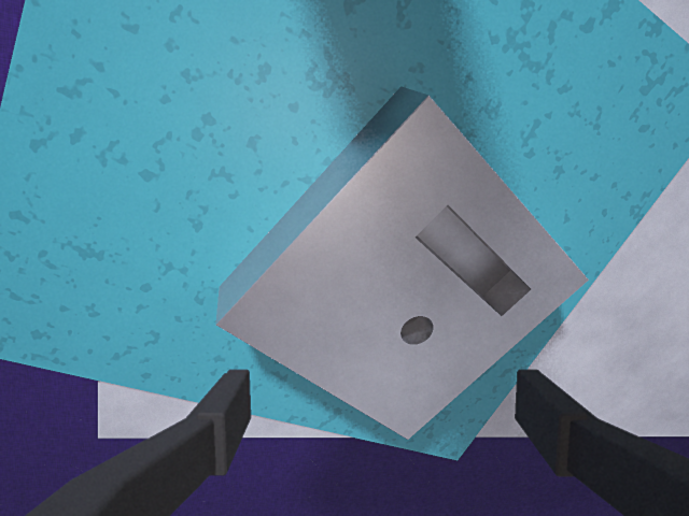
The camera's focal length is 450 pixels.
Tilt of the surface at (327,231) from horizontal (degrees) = 0 degrees
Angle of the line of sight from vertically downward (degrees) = 29 degrees
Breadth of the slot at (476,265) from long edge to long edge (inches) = 1.1 inches
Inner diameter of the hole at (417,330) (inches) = 0.9 inches
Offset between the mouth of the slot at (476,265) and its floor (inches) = 1.1 inches
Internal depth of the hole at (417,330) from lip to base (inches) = 0.9 inches
